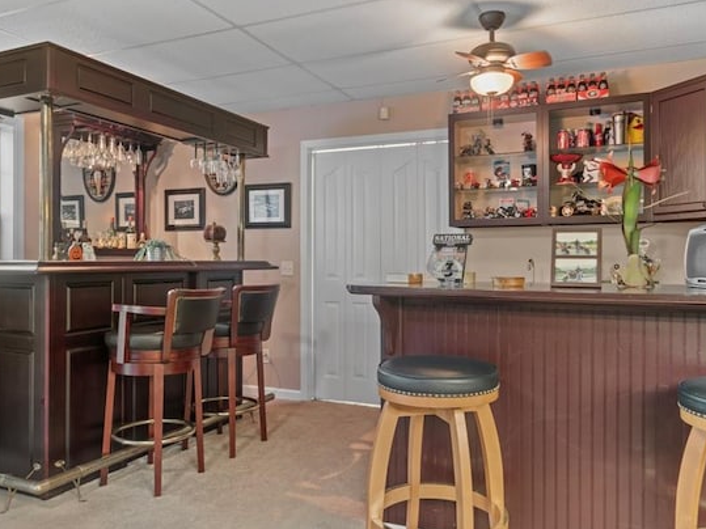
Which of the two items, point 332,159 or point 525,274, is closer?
point 525,274

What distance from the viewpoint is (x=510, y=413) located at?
2093 mm

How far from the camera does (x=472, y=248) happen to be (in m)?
4.08

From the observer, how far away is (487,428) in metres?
1.79

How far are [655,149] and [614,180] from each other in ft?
5.50

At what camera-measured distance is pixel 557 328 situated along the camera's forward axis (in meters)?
2.02

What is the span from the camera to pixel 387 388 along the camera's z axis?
1757 millimetres

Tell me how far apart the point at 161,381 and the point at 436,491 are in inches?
56.1

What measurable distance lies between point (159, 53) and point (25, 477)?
8.23 feet

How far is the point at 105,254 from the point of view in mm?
4681

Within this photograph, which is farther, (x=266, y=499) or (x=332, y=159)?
(x=332, y=159)

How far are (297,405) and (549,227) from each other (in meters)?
2.40

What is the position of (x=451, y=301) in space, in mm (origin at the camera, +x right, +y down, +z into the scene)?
(400, 152, 2186)

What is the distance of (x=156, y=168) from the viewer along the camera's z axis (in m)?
5.15

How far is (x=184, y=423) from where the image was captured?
3.07 metres

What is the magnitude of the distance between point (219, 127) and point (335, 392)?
2310mm

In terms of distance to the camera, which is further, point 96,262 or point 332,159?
point 332,159

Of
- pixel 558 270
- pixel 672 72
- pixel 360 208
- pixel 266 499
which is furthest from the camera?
pixel 360 208

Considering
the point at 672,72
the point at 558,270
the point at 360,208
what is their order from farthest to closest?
the point at 360,208 → the point at 672,72 → the point at 558,270

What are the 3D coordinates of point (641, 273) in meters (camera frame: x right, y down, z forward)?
(1.10, 0.03, 2.03)

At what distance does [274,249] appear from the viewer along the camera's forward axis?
4721mm

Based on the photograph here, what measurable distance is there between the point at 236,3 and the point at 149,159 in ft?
8.89

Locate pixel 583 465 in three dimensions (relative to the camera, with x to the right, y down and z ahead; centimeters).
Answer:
(85, 74, 198)
